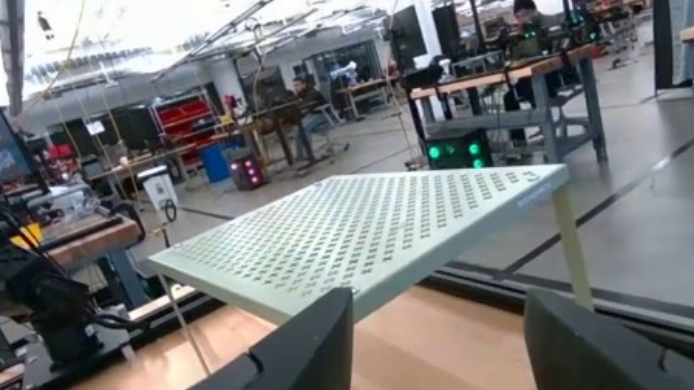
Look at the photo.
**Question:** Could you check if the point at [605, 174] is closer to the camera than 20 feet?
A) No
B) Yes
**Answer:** B

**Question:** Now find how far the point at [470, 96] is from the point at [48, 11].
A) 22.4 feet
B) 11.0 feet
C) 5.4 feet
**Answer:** B

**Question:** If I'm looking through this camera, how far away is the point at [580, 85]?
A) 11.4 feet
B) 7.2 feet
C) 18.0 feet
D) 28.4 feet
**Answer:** A

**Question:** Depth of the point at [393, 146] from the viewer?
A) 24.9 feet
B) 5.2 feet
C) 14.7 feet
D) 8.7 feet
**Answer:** C

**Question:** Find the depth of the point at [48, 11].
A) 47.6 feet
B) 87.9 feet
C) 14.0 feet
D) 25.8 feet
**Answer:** C

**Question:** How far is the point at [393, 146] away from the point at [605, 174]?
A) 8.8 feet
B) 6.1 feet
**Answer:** B

